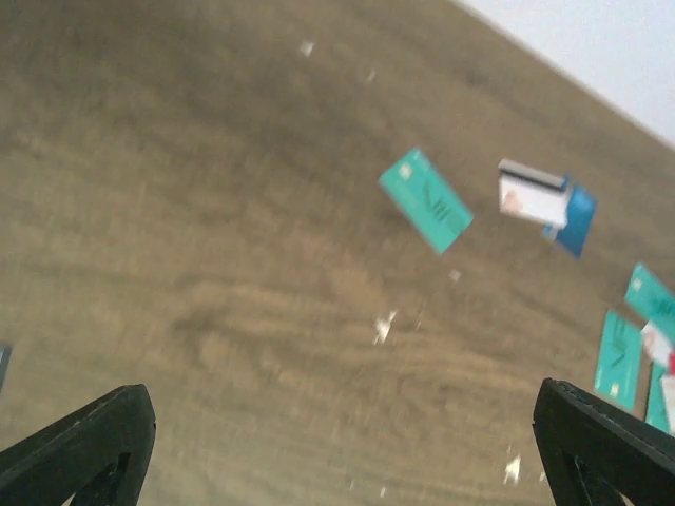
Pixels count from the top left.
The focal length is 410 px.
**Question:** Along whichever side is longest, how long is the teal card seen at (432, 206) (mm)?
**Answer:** 85 millimeters.

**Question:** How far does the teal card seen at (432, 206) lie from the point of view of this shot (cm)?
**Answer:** 37.1 centimeters.

